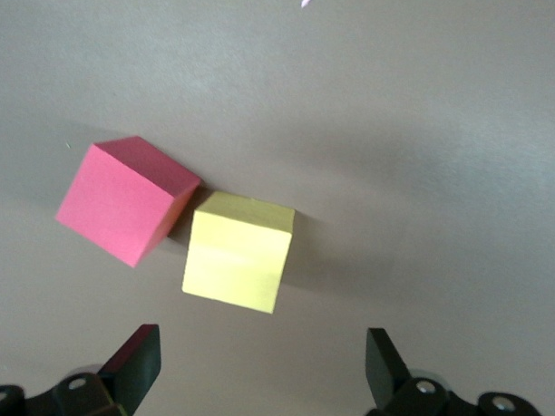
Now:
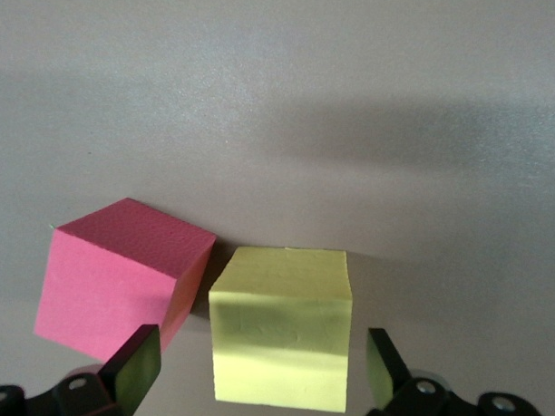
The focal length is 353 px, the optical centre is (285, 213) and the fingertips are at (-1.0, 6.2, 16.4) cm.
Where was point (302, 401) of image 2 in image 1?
[244, 300]
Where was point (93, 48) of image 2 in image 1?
[136, 14]
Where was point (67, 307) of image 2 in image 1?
[87, 204]
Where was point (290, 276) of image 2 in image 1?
[252, 214]
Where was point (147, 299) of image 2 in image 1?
[149, 208]
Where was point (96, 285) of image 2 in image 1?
[113, 191]
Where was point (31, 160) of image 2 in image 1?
[63, 89]
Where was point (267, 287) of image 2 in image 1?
[235, 216]
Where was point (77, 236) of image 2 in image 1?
[107, 152]
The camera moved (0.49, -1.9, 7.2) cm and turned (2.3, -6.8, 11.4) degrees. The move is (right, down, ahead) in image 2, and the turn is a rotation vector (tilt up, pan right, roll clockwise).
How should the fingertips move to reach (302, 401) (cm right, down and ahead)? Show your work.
Same point in image 1: (244, 300)
Lens distortion: small
With the camera's turn undone = (244, 300) rotated by (-2.3, 6.8, -11.4) degrees = (305, 317)
Disparity in y = 317 − 401 = -84 px
Pixels from centre = 317 − 213 = 104 px
Depth = (focal length × move down − pixels from centre × move ahead) / disparity = (353 × (-1.9) − 104 × 7.2) / (-84) = (-670.7 − 748.8) / (-84) = -1419.5 / (-84) = 16.9 cm
Right of the camera = (x − centre x) × depth / focal length = (302 − 285) × 16.9 / 353 = 0.8 cm
Down from the camera = (y − centre y) × depth / focal length = (401 − 213) × 16.9 / 353 = 9.0 cm
Offset = (right, down, depth) − fingertips = (0.8, 9.0, 16.9) − (-1.0, 6.2, 16.4) = (1.8, 2.8, 0.5) cm
Between the fingers? no
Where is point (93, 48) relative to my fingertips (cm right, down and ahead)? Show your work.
Same point in image 1: (136, 14)
Lens distortion: small
With the camera's turn undone = (136, 14) rotated by (-2.3, 6.8, -11.4) degrees = (153, 68)
Disparity in x = 153 − 93 = 60 px
Pixels from centre = 153 − 285 = -132 px
Depth = (focal length × move right − pixels from centre × move ahead) / disparity = (353 × 0.49 − (-132) × 7.2) / 60 = (172.97 − (-950.4)) / 60 = 1123.37 / 60 = 18.7 cm
Right of the camera ≈ -10.3 cm
Down from the camera ≈ -8.9 cm
Offset = (right, down, depth) − fingertips = (-10.3, -8.9, 18.7) − (-1.0, 6.2, 16.4) = (-9.3, -15.1, 2.3) cm
Between the fingers? no
